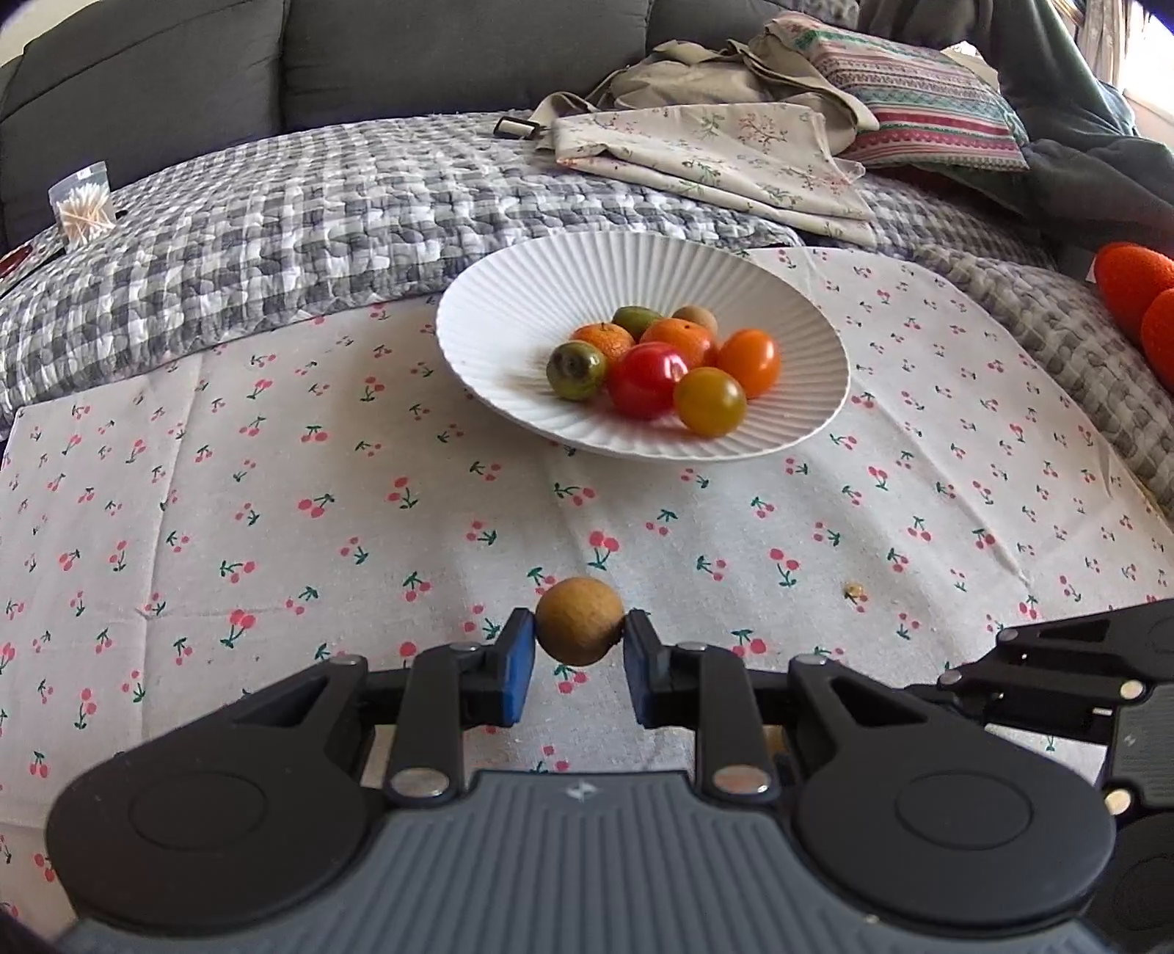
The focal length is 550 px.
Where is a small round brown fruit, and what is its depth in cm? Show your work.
Position in the image: (580, 610)
Opposite edges: (547, 652), (610, 588)
Span in the image = sqrt((610 - 547)**2 + (652 - 588)**2) = 90 px
True span ~ 2.5 cm
Distance = focal length * true span / span in the image = 550 * 2.5 / 90 = 15.3 cm
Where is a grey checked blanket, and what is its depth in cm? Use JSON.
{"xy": [258, 236], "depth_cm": 30.1}
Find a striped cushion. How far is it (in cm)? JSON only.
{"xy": [935, 111], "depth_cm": 45.0}
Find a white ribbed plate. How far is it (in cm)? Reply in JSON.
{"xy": [519, 303], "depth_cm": 29.5}
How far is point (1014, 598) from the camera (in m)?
0.203
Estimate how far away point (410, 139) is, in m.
0.519
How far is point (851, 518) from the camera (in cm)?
23.3
